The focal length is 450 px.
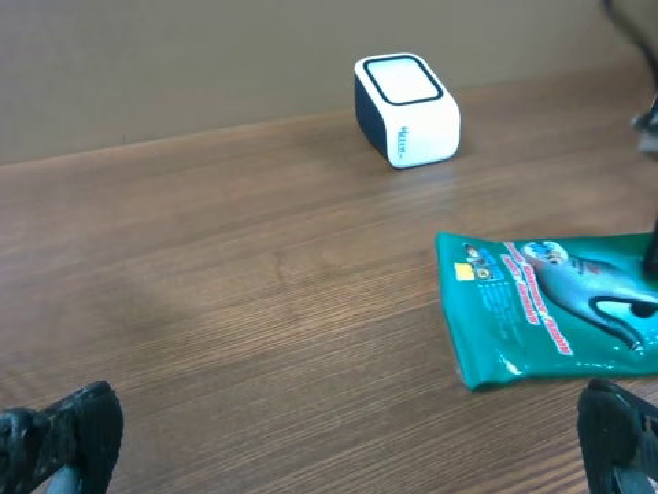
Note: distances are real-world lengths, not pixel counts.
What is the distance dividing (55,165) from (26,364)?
306mm

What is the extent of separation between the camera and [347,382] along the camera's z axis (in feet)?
0.903

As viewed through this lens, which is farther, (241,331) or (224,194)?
(224,194)

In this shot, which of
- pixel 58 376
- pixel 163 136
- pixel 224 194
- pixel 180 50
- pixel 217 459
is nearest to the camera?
pixel 217 459

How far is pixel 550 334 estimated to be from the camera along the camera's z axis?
0.282 metres

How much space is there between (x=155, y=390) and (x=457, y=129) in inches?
14.98

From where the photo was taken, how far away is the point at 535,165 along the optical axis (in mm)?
478

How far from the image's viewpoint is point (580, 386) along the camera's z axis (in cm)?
26.2

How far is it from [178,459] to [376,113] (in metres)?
0.369

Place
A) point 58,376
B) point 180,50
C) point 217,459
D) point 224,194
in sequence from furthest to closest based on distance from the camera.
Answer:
point 180,50 > point 224,194 > point 58,376 > point 217,459

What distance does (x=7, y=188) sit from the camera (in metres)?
0.490

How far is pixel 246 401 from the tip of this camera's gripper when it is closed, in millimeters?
192

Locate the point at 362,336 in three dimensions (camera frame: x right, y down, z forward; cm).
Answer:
(2.3, 6.1, 30.3)

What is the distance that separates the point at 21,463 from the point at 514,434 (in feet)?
0.788

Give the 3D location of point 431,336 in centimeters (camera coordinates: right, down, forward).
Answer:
(7.0, 6.1, 30.0)

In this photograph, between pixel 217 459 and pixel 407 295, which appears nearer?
pixel 217 459

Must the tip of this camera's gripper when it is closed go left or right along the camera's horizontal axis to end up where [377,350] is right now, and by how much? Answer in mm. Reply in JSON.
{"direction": "right", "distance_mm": 28}

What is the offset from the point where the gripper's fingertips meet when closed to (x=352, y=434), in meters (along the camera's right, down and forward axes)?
(0.009, 0.071, 0.153)

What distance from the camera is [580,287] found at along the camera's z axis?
31.1 centimetres

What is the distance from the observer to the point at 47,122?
52.7 centimetres

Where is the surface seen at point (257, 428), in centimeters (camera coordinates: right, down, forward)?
(-4.1, 10.3, 25.5)

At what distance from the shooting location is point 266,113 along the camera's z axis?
601 millimetres

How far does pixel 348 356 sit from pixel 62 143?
460 millimetres

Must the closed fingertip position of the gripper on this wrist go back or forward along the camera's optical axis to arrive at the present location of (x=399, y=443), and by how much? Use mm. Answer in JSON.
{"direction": "forward", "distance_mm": 147}

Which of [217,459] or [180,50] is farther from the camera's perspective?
[180,50]

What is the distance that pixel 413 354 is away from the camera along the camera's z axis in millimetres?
288

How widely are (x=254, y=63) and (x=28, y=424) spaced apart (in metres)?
0.550
